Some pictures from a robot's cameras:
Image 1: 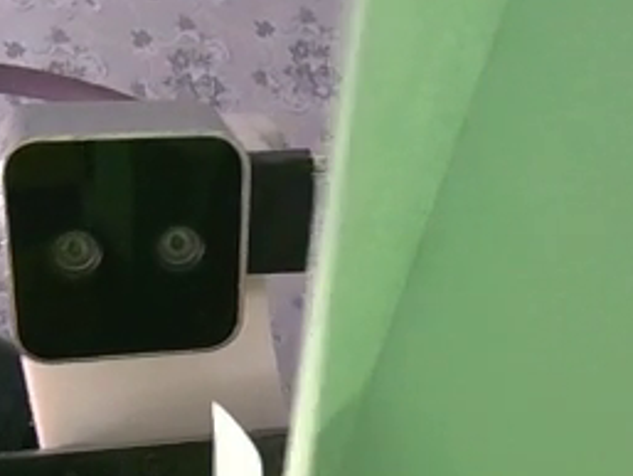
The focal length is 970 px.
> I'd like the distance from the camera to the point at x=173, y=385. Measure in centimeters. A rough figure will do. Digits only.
19
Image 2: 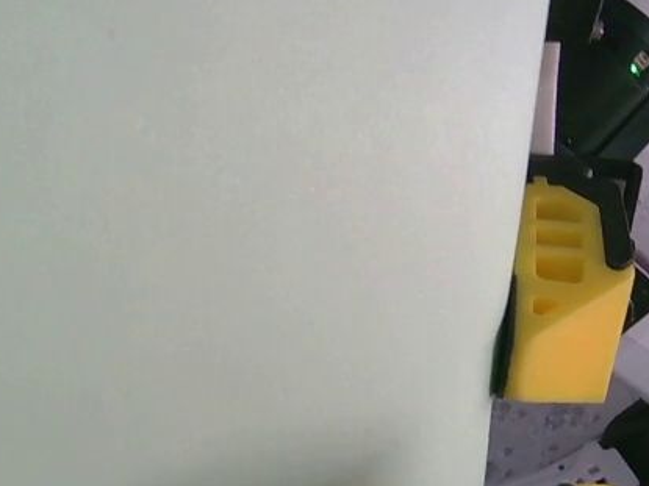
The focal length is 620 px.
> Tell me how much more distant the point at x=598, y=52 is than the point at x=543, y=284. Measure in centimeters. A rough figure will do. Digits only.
10
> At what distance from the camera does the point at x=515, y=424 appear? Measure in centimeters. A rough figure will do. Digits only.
74
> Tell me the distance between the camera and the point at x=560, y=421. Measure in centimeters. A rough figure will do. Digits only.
74
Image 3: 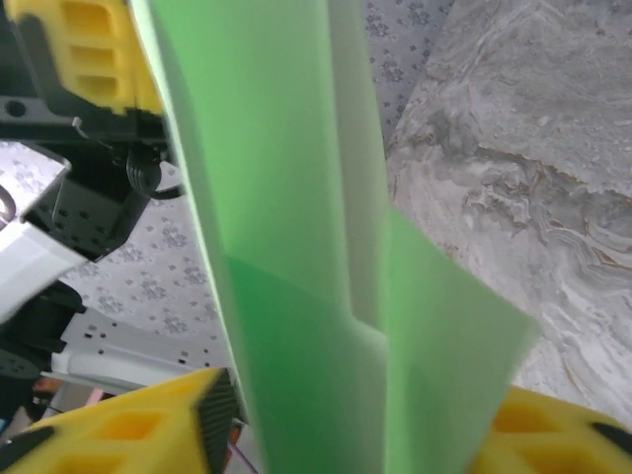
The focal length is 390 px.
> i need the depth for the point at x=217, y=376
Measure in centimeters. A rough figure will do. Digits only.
8
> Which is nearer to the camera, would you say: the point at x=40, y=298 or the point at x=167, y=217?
point at x=40, y=298
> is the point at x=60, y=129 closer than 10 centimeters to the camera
No
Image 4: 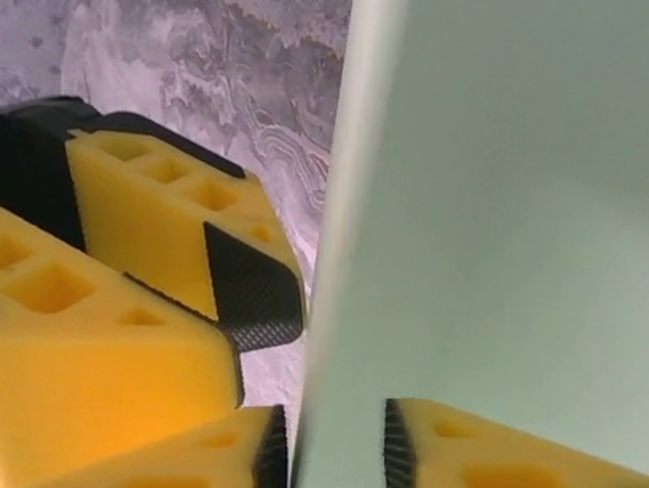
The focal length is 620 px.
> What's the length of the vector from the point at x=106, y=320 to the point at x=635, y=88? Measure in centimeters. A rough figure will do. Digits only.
11
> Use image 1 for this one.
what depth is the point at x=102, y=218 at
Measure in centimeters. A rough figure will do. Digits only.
17
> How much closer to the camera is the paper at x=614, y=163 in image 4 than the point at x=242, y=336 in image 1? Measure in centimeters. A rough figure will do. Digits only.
6
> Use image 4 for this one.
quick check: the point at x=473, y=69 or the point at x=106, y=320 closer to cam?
point at x=106, y=320
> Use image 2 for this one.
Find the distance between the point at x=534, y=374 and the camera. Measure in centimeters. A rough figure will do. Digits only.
13
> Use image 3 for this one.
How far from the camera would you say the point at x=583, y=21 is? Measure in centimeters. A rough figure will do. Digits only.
36
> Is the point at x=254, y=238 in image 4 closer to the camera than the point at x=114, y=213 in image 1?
Yes
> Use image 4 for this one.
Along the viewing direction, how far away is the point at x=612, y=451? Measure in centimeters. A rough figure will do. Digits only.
14
